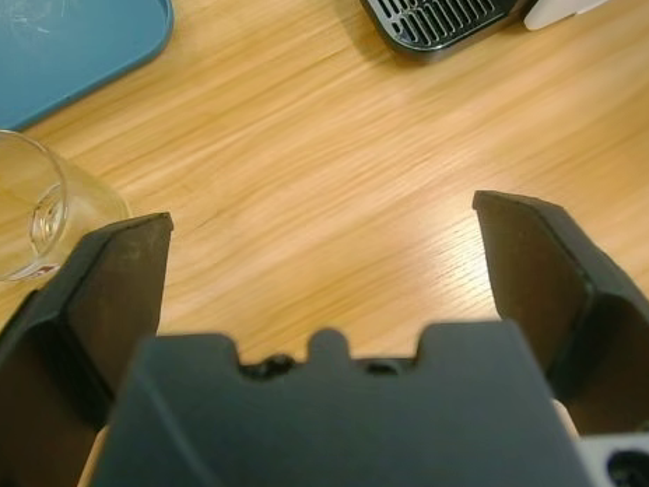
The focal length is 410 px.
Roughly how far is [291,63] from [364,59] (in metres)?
0.05

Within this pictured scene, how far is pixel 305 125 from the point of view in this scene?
28.2 centimetres

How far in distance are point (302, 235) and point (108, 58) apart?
18.0 cm

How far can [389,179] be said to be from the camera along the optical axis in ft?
0.92

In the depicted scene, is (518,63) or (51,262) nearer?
(51,262)

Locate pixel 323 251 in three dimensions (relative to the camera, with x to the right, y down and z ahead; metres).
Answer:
(0.000, 0.005, 0.275)

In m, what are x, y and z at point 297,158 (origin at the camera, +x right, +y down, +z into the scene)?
(-0.018, -0.057, 0.280)

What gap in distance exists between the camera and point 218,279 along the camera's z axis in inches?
10.66

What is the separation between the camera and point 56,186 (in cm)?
27.2

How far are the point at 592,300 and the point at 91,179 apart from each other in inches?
9.77

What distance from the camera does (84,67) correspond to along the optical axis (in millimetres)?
279

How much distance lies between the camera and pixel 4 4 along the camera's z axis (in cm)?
28.2

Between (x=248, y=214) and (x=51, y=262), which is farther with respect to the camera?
(x=248, y=214)

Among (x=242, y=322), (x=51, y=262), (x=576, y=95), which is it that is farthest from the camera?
(x=576, y=95)

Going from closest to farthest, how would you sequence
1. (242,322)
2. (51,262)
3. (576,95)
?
1. (51,262)
2. (242,322)
3. (576,95)

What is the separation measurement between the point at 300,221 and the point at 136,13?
183 mm

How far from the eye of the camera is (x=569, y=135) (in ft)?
0.94

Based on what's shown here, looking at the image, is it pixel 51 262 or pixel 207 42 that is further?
pixel 207 42

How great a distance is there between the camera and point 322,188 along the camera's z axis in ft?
0.91

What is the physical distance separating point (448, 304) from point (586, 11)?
0.23m

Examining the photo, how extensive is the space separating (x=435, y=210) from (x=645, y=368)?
0.706ft

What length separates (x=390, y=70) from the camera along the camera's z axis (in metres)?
0.29

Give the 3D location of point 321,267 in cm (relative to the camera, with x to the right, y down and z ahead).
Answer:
(-0.2, 1.6, 27.4)
